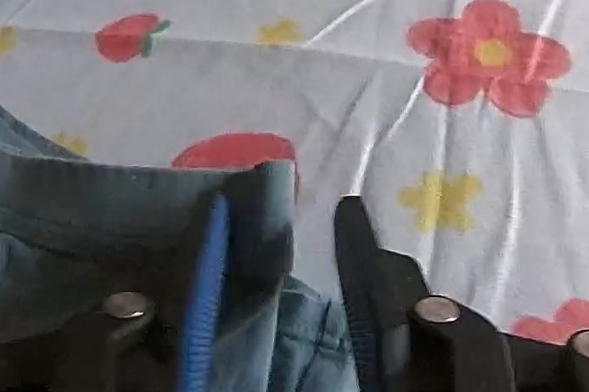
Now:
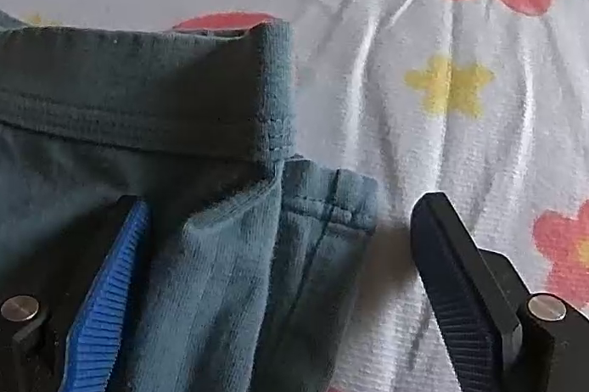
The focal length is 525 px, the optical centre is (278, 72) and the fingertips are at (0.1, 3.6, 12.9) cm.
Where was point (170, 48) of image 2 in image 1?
[183, 182]
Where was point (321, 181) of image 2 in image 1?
[313, 311]
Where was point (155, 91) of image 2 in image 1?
[171, 219]
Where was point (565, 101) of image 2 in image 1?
[551, 207]
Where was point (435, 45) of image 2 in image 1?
[429, 158]
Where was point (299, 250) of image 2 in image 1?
[292, 371]
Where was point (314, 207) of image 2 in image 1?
[306, 334]
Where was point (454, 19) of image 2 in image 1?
[448, 128]
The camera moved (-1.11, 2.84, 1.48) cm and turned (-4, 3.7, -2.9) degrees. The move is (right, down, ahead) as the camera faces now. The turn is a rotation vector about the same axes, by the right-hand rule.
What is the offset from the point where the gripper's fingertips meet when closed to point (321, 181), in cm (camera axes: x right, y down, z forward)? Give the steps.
Same point in image 1: (313, 311)
Lens distortion: too large to triangulate
Depth by eye ≈ 12.1 cm
Right of the camera = (x - centre x) · depth / focal length = (321 - 278) · 12.1 / 525 = 1.0 cm
Down from the camera = (y - centre y) · depth / focal length = (181 - 72) · 12.1 / 525 = 2.5 cm
From the fingertips = (right, down, depth) - fingertips = (1.0, 2.5, 12.1) - (0.1, 3.6, 12.9) = (0.9, -1.1, -0.8) cm
Would closing now pinch that exact spot? maybe
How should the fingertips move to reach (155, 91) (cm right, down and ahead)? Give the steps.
Same point in image 1: (171, 219)
Lens distortion: too large to triangulate
Depth by eye ≈ 12.2 cm
Right of the camera = (x - centre x) · depth / focal length = (155 - 278) · 12.2 / 525 = -2.9 cm
Down from the camera = (y - centre y) · depth / focal length = (91 - 72) · 12.2 / 525 = 0.4 cm
From the fingertips = (right, down, depth) - fingertips = (-2.9, 0.4, 12.2) - (0.1, 3.6, 12.9) = (-3.0, -3.2, -0.7) cm
Would closing now pinch that exact spot? no
